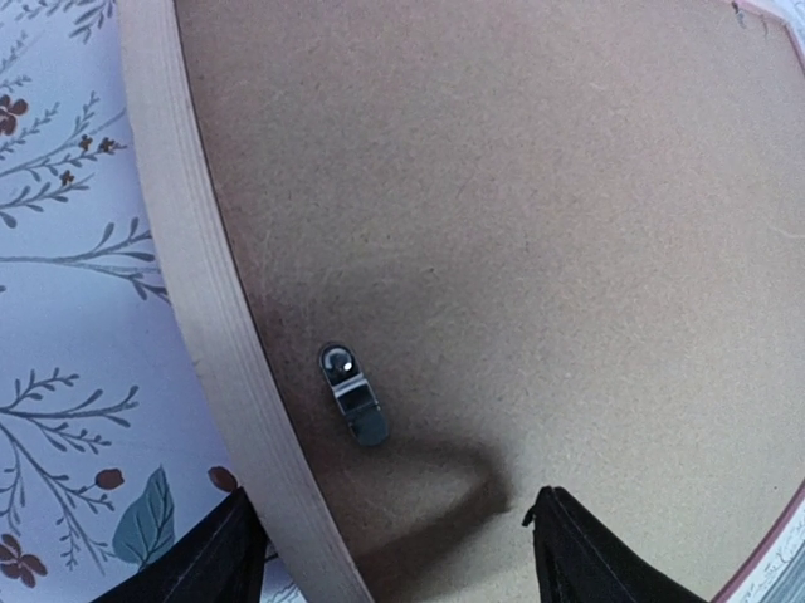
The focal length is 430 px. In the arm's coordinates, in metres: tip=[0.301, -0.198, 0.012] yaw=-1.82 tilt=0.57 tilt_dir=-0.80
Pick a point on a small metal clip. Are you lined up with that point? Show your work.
Small metal clip: pixel (345, 377)
Going straight down, the gripper lands at: (386, 493)
Error right in the picture ≈ -0.010 m
Error up in the picture ≈ 0.032 m
Picture right, in the arm's axes = (cos(yaw), sin(yaw)) = (cos(-1.82), sin(-1.82)) = (-0.247, -0.969)
Picture up, in the arm's axes = (-sin(yaw), cos(yaw)) = (0.969, -0.247)
Move = error right × picture right + error up × picture up = -0.010 × (-0.247, -0.969) + 0.032 × (0.969, -0.247) = (0.033, 0.002) m
Target = tip + move = (0.301, -0.198) + (0.033, 0.002) = (0.334, -0.196) m
Distance to move = √(0.033² + 0.002²) = 0.033 m
Lined up (within 0.02 m)? 0.033 ≥ 0.02, so no
